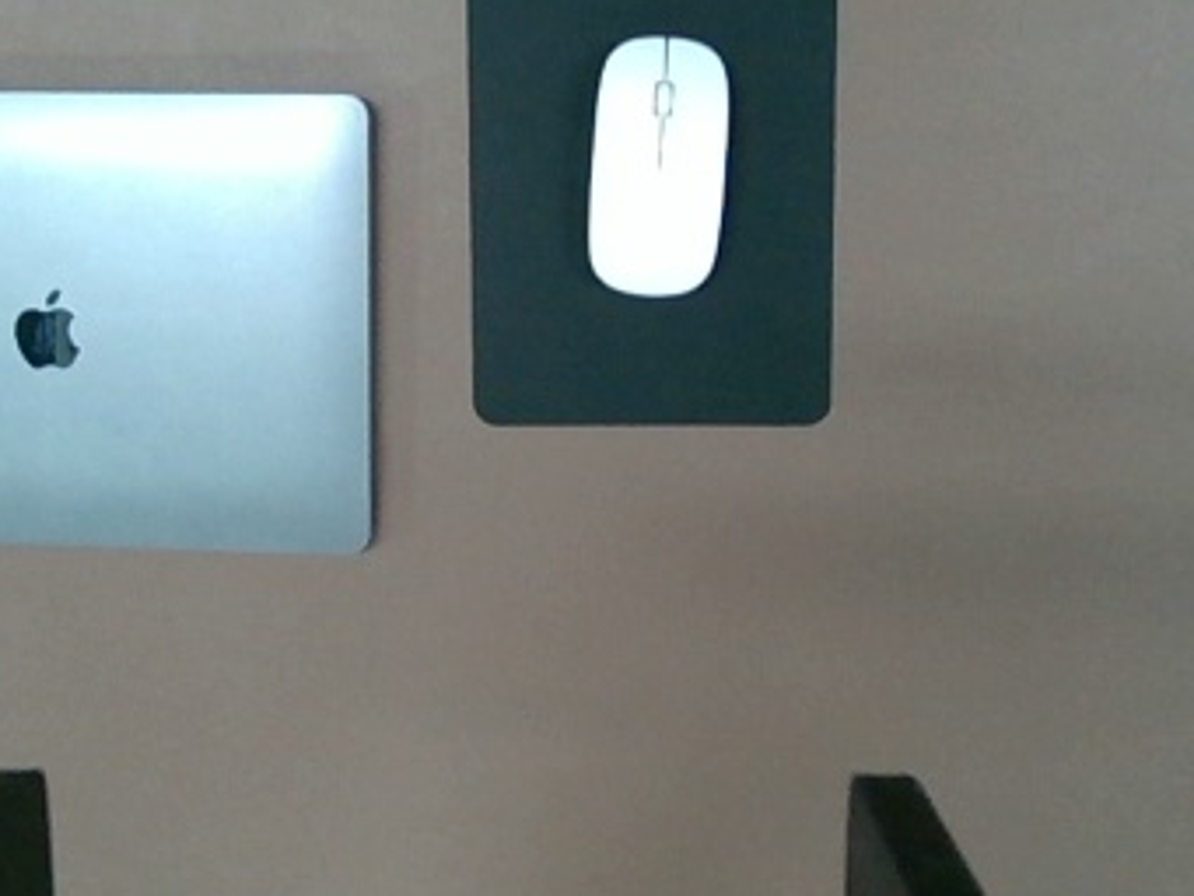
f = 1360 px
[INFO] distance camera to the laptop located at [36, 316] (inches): 24.6
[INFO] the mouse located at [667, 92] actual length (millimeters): 113
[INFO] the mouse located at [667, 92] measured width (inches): 2.3
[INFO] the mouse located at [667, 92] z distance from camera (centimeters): 58.9
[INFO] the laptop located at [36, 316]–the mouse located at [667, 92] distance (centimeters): 30.5
